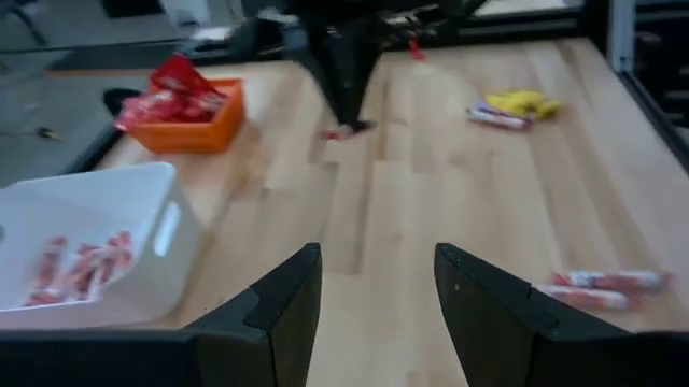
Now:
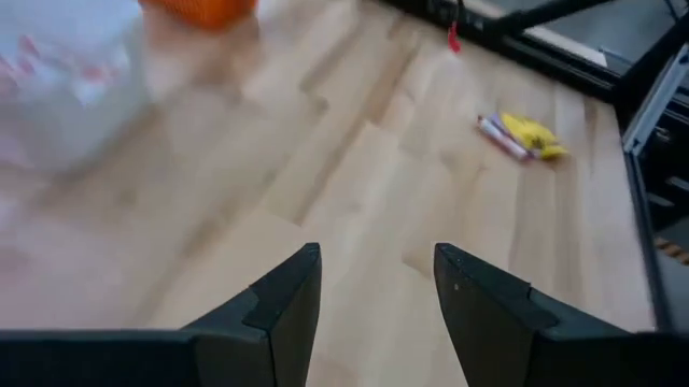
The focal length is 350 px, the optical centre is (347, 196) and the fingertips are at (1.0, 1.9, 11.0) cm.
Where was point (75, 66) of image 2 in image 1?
[148, 230]
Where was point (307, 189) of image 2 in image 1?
[351, 242]
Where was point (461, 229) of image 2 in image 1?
[494, 216]
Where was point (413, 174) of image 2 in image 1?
[433, 187]
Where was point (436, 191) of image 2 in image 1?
[459, 193]
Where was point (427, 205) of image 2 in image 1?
[457, 209]
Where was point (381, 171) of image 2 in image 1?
[405, 197]
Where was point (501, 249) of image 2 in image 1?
[539, 218]
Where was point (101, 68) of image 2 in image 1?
[164, 221]
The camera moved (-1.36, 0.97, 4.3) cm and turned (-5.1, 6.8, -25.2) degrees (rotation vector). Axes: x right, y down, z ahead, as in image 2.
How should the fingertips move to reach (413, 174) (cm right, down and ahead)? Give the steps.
Match in image 1: (433, 187)
Lens distortion: small
With the camera's turn undone = (433, 187) rotated by (5.1, -6.8, 25.2) degrees = (394, 185)
Parallax in x = 394 - 413 = -19 px
Pixels from centre = 394 - 347 = 47 px
Depth = (focal length · move right - pixels from centre · move ahead) / parallax = (350 · (-1.36) - 47 · 4.3) / (-19) = (-476 - 202.1) / (-19) = -678.1 / (-19) = 35.7 cm
Right of the camera = (x - centre x) · depth / focal length = (413 - 347) · 35.7 / 350 = 6.7 cm
Down from the camera = (y - centre y) · depth / focal length = (174 - 196) · 35.7 / 350 = -2.2 cm
Offset = (right, down, depth) - fingertips = (6.7, -2.2, 35.7) - (1.0, 1.9, 11.0) = (5.7, -4.1, 24.7) cm
Would closing now pinch that exact spot? no
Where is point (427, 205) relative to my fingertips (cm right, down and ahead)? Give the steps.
Match in image 1: (457, 209)
Lens distortion: small
With the camera's turn undone = (457, 209) rotated by (5.1, -6.8, 25.2) degrees = (405, 214)
Parallax in x = 405 - 427 = -22 px
Pixels from centre = 405 - 347 = 58 px
Depth = (focal length · move right - pixels from centre · move ahead) / parallax = (350 · (-1.36) - 58 · 4.3) / (-22) = (-476 - 249.4) / (-22) = -725.4 / (-22) = 33.0 cm
Right of the camera = (x - centre x) · depth / focal length = (427 - 347) · 33.0 / 350 = 7.5 cm
Down from the camera = (y - centre y) · depth / focal length = (205 - 196) · 33.0 / 350 = 0.8 cm
Offset = (right, down, depth) - fingertips = (7.5, 0.8, 33.0) - (1.0, 1.9, 11.0) = (6.5, -1.1, 22.0) cm
Would closing now pinch that exact spot? no
